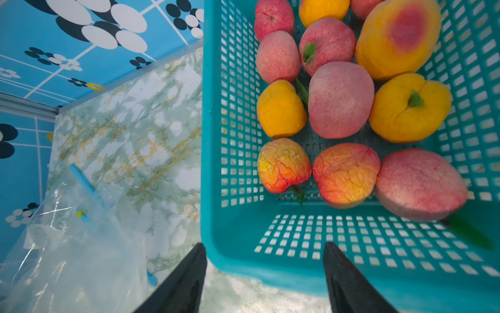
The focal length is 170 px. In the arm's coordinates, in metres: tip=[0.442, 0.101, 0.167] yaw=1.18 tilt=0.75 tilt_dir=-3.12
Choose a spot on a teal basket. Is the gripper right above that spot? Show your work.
Teal basket: at (297, 244)
Spot straight below the gripper: (292, 224)
Error right in the image ≈ 0.009 m
Error up in the image ≈ -0.011 m
Image right, in the arm's axes = (cos(yaw), sin(yaw)) = (cos(1.18), sin(1.18)) = (0.381, 0.925)
Image up, in the arm's axes = (-sin(yaw), cos(yaw)) = (-0.925, 0.381)
Move = error right · image right + error up · image up = 0.009 · (0.381, 0.925) + (-0.011) · (-0.925, 0.381) = (0.014, 0.004) m
Target = tip + move = (0.442, 0.101) + (0.014, 0.004) = (0.456, 0.105) m
Length of the move = √(0.014² + 0.004²) = 0.015 m
Lined up (within 0.02 m)? 0.015 < 0.02, so yes
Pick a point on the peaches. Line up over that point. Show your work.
Peaches: at (340, 100)
Spot straight below the gripper: (292, 224)
Error right in the image ≈ 0.054 m
Error up in the image ≈ 0.114 m
Image right, in the arm's axes = (cos(yaw), sin(yaw)) = (cos(1.18), sin(1.18)) = (0.381, 0.925)
Image up, in the arm's axes = (-sin(yaw), cos(yaw)) = (-0.925, 0.381)
Move = error right · image right + error up · image up = 0.054 · (0.381, 0.925) + 0.114 · (-0.925, 0.381) = (-0.085, 0.093) m
Target = tip + move = (0.442, 0.101) + (-0.085, 0.093) = (0.357, 0.194) m
Length of the move = √((-0.085)² + 0.093²) = 0.126 m
Lined up before the move (within 0.02 m)? 0.126 ≥ 0.02, so no
